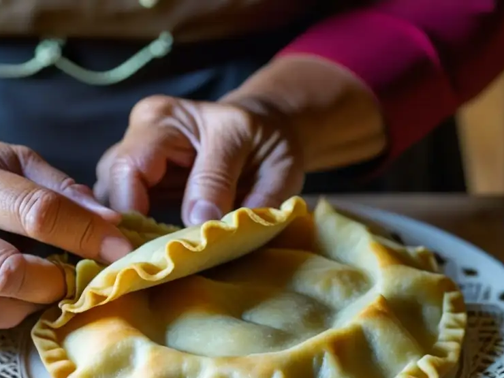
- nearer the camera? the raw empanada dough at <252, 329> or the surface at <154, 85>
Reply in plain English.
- The raw empanada dough at <252, 329> is closest.
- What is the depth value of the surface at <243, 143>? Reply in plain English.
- Looks like 68.4 cm.
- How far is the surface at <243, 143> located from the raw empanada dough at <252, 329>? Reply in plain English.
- Around 13.6 cm.
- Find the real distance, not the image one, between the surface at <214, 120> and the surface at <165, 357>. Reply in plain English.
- I get 17.1 cm.
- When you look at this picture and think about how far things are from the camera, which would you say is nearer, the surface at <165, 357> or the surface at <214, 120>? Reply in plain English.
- I'd say the surface at <165, 357>.
